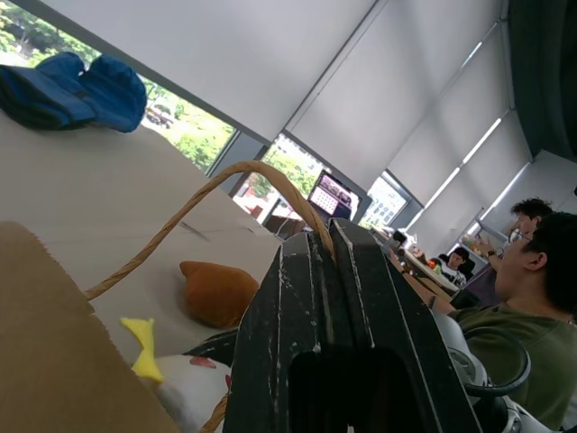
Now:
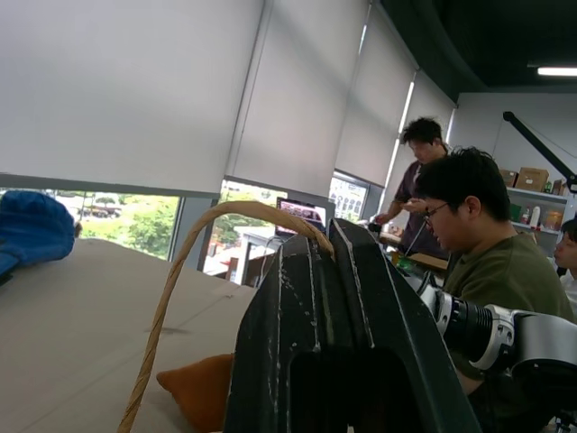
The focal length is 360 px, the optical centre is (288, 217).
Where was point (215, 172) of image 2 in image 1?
[277, 121]
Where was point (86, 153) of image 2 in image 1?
[174, 52]
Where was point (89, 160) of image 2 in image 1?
[175, 60]
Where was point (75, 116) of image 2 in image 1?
[179, 14]
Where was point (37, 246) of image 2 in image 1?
[111, 112]
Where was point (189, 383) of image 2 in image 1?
[201, 271]
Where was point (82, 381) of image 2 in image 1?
[116, 231]
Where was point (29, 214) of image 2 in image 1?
[114, 81]
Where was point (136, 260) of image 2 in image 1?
[182, 164]
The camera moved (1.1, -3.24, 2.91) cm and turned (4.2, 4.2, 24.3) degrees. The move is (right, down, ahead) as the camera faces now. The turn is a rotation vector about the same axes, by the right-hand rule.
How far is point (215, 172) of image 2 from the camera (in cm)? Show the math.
In image 1: (277, 121)
Lens distortion: small
With the camera's turn undone = (277, 121) rotated by (-4.2, -4.2, -24.3) degrees = (219, 166)
Shift in y = 166 − 172 = -6 px, too small to triangulate
Depth ≈ 160.2 cm
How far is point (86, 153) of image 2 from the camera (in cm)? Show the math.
In image 1: (174, 52)
Lens distortion: small
With the camera's turn undone = (174, 52) rotated by (-4.2, -4.2, -24.3) degrees = (95, 144)
Shift in x = 95 − 86 = 9 px, too small to triangulate
Depth ≈ 101.1 cm
